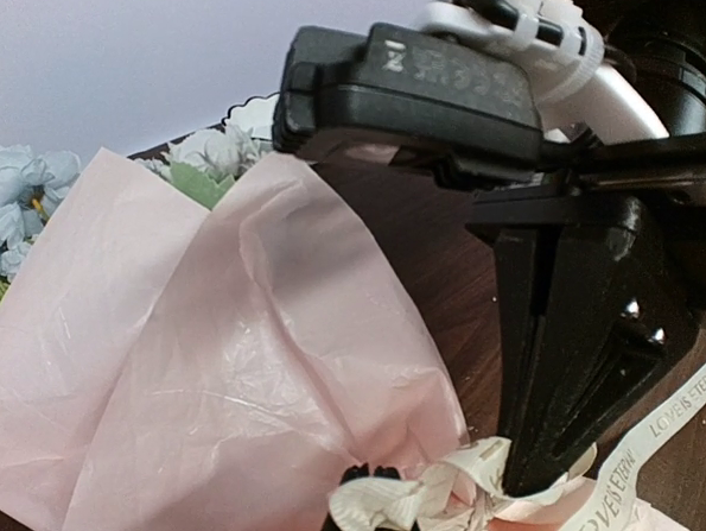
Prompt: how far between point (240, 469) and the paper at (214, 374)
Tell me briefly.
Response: The estimated distance from the paper at (214, 374) to point (240, 469) is 4.3 centimetres.

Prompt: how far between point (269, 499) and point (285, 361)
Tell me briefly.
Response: The estimated distance from point (285, 361) to point (269, 499) is 6.1 centimetres.

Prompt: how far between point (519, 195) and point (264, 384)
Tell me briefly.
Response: The estimated distance from point (264, 384) to point (519, 195) is 12.9 centimetres.

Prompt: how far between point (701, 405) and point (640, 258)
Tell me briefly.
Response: The estimated distance from point (640, 258) to point (701, 405) is 27.5 centimetres.

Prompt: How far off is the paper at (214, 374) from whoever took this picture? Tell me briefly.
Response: In camera coordinates, the paper at (214, 374) has a depth of 15.9 centimetres.

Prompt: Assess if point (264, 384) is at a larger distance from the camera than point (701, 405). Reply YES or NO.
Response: NO

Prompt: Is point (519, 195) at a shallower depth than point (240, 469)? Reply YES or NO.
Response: YES

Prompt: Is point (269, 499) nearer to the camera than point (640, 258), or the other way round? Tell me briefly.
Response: Of point (269, 499) and point (640, 258), the one nearer the lens is point (640, 258).

